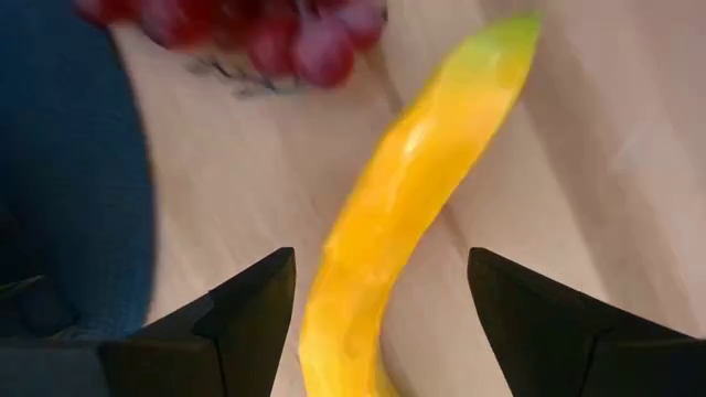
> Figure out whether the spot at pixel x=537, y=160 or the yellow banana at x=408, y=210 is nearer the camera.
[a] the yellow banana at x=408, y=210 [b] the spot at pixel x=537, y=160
[a]
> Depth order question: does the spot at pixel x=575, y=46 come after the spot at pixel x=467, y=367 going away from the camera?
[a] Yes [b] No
[b]
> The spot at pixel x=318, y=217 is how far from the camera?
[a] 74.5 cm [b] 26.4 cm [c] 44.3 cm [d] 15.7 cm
[d]
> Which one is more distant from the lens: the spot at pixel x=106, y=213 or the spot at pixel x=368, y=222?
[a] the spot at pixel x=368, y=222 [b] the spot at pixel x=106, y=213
[b]
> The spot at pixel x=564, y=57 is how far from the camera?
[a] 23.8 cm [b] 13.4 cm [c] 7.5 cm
[b]
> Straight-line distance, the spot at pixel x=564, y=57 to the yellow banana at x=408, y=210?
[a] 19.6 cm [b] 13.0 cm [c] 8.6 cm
[c]
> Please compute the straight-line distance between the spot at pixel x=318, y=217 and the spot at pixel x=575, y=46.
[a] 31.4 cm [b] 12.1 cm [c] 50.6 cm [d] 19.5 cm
[b]
